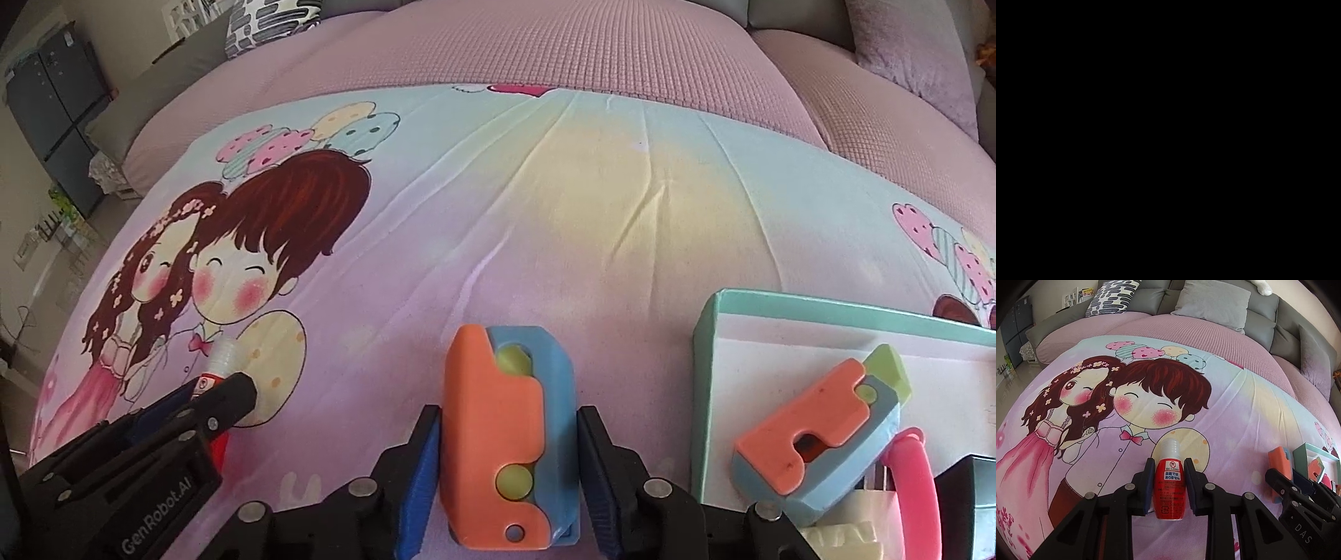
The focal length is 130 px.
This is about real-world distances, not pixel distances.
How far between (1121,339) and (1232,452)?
1.123ft

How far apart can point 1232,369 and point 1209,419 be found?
6.12 inches

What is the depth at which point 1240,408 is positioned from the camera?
0.174 meters

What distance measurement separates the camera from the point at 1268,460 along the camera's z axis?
13.6cm

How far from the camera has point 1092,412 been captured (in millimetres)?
146

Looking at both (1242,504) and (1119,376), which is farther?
(1119,376)

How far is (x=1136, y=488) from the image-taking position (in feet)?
0.248

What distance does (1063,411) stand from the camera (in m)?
0.142

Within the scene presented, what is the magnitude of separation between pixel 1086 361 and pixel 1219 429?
0.260 metres

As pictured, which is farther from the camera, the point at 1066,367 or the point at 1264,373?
the point at 1264,373

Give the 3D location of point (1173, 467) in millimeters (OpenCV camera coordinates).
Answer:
(4, 31, 103)

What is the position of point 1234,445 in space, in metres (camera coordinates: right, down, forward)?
(0.080, 0.020, 0.144)

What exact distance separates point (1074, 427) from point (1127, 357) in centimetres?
15.2

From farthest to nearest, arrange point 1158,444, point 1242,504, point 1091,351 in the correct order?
point 1091,351 > point 1158,444 > point 1242,504

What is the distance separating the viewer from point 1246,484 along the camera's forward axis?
0.396 feet

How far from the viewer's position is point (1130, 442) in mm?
136

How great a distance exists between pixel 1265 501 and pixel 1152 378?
0.736ft

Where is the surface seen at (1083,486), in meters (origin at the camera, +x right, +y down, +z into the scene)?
(-0.083, 0.057, 0.102)

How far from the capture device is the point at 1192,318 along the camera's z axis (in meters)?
0.479

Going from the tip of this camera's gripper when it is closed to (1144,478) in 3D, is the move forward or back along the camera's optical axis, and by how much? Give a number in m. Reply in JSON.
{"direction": "back", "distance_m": 0.044}

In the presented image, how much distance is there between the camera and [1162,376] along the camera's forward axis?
0.186 metres

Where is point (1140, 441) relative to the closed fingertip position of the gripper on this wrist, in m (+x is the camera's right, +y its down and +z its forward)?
(-0.029, -0.021, 0.008)

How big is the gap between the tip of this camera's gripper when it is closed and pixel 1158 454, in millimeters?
12

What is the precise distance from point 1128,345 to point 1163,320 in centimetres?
32.8

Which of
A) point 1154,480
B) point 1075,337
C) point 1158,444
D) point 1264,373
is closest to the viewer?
point 1154,480

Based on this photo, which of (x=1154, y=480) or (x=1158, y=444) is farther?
(x=1158, y=444)

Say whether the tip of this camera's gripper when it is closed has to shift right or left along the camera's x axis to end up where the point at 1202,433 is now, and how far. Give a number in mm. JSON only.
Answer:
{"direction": "right", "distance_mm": 40}
